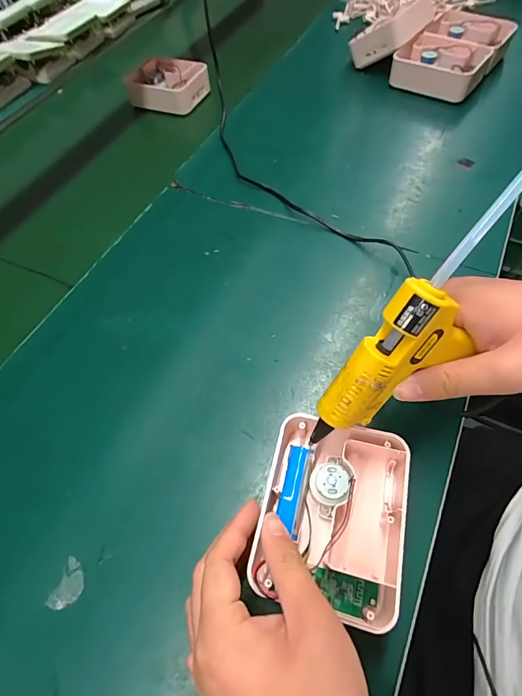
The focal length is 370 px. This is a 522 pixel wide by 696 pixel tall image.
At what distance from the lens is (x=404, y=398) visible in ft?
0.838

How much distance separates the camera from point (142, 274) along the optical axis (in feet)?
1.459

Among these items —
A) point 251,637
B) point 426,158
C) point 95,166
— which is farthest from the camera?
point 95,166

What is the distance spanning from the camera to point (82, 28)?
2.569ft

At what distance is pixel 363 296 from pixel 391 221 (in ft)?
0.403

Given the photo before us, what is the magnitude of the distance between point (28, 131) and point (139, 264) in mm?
612

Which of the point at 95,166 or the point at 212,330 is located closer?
the point at 212,330

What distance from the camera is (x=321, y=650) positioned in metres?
0.190

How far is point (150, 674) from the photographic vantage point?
25.1cm

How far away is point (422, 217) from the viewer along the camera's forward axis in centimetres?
45.7

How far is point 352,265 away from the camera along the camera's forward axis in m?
0.432

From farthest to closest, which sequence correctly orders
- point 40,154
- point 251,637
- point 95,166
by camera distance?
point 40,154, point 95,166, point 251,637

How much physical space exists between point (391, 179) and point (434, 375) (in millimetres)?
358

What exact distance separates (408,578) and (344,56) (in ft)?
2.717

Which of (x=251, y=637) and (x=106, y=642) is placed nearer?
(x=251, y=637)

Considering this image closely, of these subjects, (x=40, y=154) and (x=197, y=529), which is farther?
(x=40, y=154)

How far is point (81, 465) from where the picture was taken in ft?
1.109

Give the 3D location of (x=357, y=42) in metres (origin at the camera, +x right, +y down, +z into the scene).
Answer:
(0.161, -0.511, 0.617)

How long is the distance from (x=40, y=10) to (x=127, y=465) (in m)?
1.120

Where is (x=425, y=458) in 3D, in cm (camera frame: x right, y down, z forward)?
(13.8, 9.3, 31.1)

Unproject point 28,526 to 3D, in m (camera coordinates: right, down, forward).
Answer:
(-0.195, 0.150, 0.309)

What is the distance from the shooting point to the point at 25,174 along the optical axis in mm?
848

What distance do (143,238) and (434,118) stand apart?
48.1 cm
